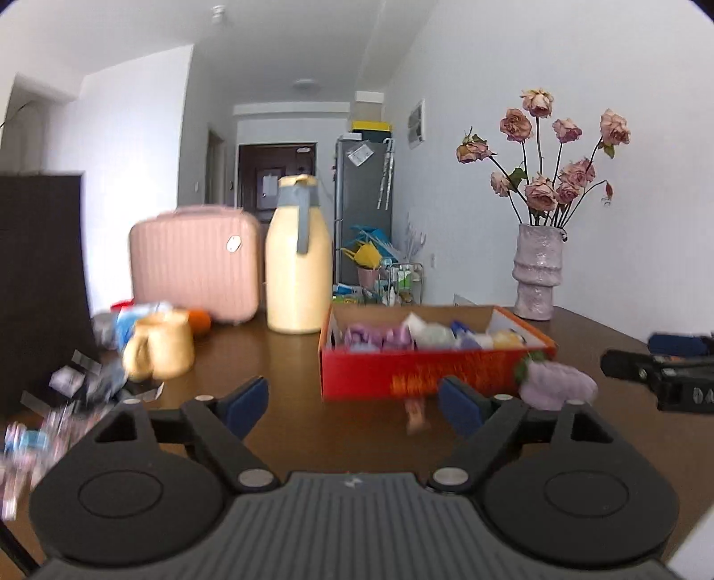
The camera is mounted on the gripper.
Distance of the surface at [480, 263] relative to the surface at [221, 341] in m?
1.29
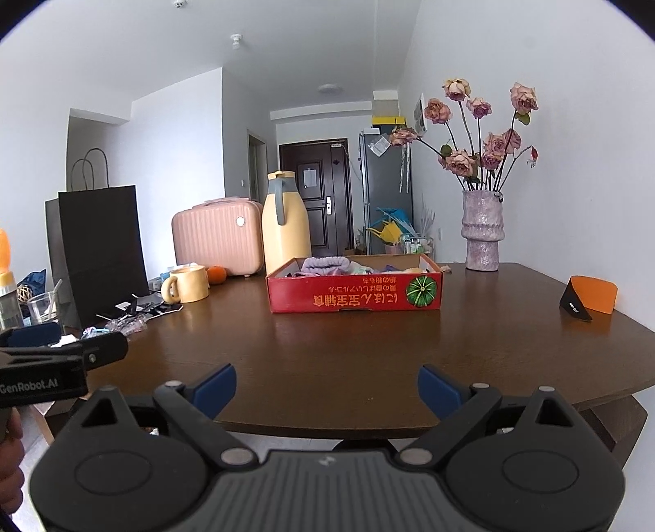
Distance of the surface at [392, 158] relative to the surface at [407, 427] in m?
3.40
